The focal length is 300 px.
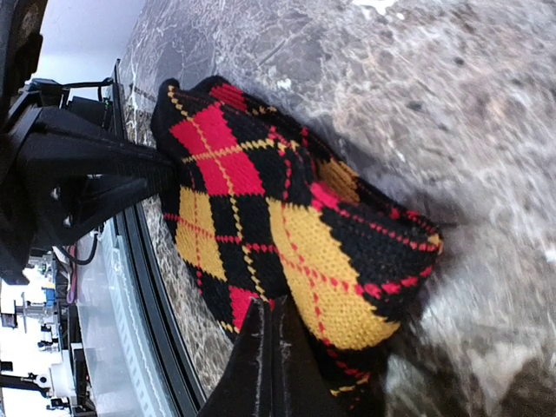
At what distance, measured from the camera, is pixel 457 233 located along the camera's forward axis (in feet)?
0.19

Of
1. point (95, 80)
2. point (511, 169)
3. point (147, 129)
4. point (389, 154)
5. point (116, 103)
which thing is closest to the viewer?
point (511, 169)

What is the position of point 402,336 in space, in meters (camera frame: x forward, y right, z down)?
(0.065, 0.034, 0.032)

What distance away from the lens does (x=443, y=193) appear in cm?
6.2

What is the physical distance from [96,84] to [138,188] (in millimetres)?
287

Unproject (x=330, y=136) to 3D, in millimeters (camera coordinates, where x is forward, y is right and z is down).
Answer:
(89, 19, -22)

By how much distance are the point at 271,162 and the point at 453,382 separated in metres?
0.08

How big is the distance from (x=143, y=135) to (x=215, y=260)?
0.17m

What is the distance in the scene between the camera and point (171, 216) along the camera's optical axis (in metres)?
0.15

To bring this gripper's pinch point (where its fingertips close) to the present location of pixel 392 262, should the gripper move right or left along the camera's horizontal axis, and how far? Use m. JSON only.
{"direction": "right", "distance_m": 0.022}

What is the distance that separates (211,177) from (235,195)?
0.057 feet

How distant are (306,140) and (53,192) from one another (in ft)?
0.39

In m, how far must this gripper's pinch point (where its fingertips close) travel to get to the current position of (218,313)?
0.04

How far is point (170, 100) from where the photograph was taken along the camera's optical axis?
0.11 meters

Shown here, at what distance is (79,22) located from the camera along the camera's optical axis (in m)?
0.40

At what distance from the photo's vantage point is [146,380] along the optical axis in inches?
7.42

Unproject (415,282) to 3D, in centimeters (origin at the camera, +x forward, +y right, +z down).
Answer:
(5.3, 2.9, 1.5)

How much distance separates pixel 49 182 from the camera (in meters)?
0.11

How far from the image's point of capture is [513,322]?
0.149 ft

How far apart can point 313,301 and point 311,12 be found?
0.10 meters

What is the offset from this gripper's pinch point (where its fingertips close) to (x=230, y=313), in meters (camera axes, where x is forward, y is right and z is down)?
(0.026, -0.016, 0.009)

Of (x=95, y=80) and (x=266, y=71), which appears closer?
(x=266, y=71)

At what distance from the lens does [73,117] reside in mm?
127

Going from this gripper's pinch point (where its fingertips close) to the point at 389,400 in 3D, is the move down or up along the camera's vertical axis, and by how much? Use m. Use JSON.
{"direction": "down", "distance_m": 0.021}

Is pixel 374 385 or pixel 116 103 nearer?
pixel 374 385

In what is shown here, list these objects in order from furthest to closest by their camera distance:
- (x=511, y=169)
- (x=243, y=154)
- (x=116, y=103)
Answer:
(x=116, y=103)
(x=243, y=154)
(x=511, y=169)
